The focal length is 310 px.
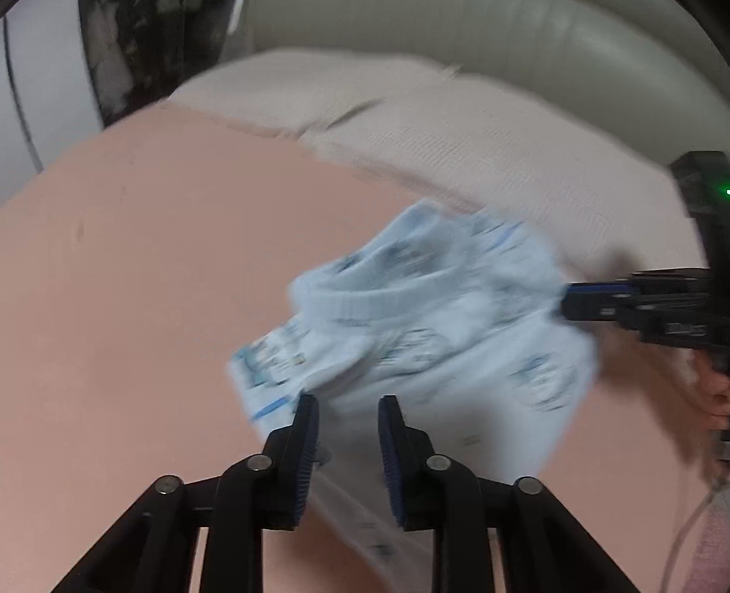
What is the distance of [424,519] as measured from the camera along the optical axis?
0.07 meters

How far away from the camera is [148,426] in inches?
6.76

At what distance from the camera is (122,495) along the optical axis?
0.13 metres

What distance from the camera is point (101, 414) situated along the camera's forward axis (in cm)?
16.8

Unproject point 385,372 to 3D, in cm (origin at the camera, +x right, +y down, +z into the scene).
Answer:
(1.3, 4.8, 19.1)

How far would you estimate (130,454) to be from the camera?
15.5 centimetres

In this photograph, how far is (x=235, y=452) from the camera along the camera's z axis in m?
0.17

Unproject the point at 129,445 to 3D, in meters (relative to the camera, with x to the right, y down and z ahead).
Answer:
(-0.175, 0.108, 0.159)

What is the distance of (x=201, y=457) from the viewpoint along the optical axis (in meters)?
0.17

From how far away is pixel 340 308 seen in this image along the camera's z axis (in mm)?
197

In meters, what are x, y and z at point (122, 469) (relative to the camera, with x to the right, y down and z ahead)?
(-0.178, 0.124, 0.146)

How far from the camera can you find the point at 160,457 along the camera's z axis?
0.16 m
